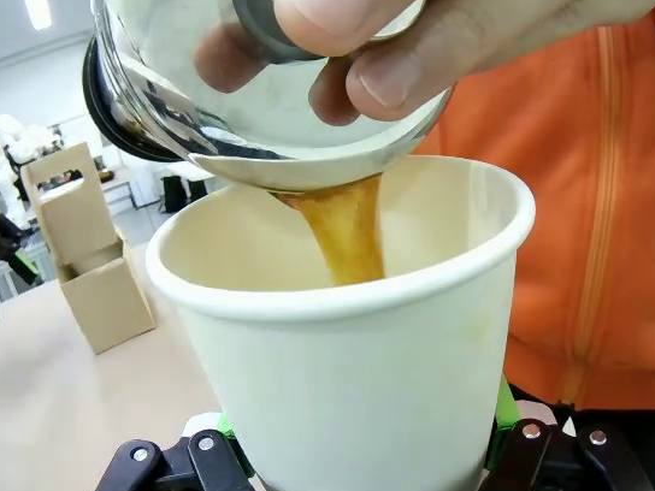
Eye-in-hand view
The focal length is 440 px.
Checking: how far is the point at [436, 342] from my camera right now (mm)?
66 mm

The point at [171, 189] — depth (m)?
5.077 m

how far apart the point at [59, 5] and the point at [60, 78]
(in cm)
186.5 cm

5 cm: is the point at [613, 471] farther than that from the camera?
Yes

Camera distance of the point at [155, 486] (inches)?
3.3 in

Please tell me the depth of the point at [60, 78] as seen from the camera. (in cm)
502.9 cm

